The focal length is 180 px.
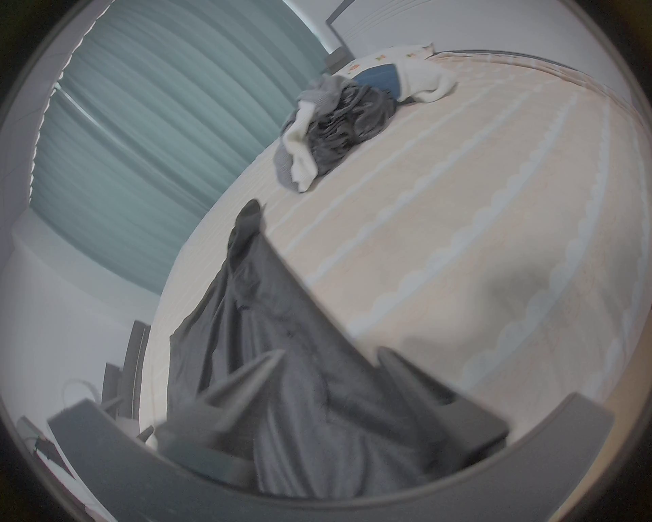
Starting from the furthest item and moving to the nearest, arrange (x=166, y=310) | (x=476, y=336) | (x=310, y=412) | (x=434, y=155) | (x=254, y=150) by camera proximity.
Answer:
(x=254, y=150) > (x=166, y=310) > (x=434, y=155) > (x=310, y=412) > (x=476, y=336)

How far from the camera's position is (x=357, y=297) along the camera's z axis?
0.499ft

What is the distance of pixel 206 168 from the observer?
121.4cm

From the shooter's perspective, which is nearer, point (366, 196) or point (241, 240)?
point (366, 196)

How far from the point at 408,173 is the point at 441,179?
0.042 meters

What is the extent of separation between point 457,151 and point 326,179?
0.202m

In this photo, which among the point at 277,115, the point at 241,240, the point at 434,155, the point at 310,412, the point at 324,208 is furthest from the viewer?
the point at 277,115

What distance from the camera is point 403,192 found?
0.581 feet

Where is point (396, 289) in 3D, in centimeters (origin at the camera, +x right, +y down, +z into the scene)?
(5.7, 2.2, 13.6)

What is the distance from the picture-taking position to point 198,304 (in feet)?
1.117

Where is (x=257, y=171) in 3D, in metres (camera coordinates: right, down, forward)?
(-0.296, -0.392, 0.695)

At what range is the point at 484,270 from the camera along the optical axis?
0.100m

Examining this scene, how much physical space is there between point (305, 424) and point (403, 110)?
0.501m

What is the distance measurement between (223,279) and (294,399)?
0.834 feet

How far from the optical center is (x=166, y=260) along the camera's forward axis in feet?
5.353

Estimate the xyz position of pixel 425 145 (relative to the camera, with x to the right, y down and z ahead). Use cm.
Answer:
(13.4, -15.4, 19.1)

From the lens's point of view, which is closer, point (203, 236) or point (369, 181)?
point (369, 181)

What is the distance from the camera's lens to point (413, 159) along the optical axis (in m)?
0.192

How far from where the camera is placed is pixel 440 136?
18.3cm

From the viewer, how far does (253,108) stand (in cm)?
102.8

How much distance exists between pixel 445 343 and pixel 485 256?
0.232 ft

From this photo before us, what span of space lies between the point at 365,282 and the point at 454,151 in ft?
0.627
